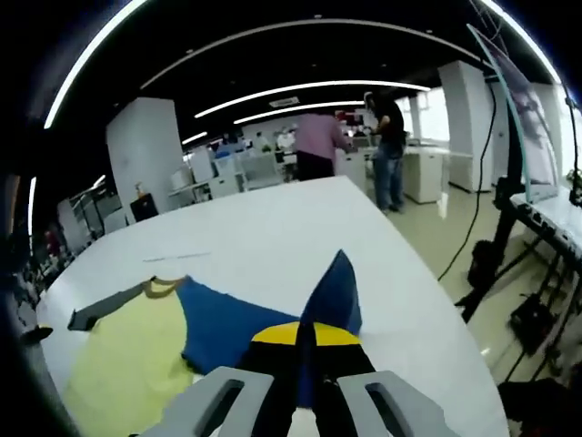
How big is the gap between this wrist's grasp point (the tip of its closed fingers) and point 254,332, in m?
0.14

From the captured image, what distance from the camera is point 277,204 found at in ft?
2.31

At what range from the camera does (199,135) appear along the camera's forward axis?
458.8 centimetres

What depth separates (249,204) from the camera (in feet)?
2.53

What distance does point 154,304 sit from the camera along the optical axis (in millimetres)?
285

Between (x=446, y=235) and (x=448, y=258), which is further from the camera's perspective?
(x=446, y=235)

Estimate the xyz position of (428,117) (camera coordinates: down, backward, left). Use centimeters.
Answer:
(-284.4, -331.1, -308.9)

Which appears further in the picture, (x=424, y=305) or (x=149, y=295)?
(x=149, y=295)

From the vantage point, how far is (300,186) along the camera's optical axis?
902 mm

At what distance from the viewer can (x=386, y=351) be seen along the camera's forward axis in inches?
6.74

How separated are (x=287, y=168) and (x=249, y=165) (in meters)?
0.48

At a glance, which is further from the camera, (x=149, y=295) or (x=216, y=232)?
(x=216, y=232)

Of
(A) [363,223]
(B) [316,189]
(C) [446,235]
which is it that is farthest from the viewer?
(C) [446,235]

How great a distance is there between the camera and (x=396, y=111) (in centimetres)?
165.1

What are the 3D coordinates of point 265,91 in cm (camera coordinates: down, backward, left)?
(-357.1, -378.9, 92.2)

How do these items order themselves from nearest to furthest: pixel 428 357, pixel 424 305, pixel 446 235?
pixel 428 357 → pixel 424 305 → pixel 446 235

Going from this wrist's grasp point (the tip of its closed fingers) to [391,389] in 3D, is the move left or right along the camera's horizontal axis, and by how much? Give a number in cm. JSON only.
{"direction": "right", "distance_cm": 1.9}

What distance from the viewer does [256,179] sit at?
2285 millimetres

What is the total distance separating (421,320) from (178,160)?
382.7 centimetres

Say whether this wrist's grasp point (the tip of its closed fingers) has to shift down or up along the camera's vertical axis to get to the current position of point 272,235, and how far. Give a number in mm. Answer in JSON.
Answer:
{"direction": "up", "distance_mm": 53}

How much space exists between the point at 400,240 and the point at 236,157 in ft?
7.62

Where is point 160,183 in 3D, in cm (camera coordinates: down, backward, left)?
(-80.1, -235.4, 221.7)

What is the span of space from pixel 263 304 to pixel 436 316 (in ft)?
0.82

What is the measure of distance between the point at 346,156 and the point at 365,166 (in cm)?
27.6

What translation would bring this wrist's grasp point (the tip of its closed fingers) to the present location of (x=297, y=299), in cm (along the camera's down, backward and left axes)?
(4.1, -14.9, 1.7)

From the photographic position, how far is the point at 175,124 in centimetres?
260.1

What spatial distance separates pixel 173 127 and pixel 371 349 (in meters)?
4.04
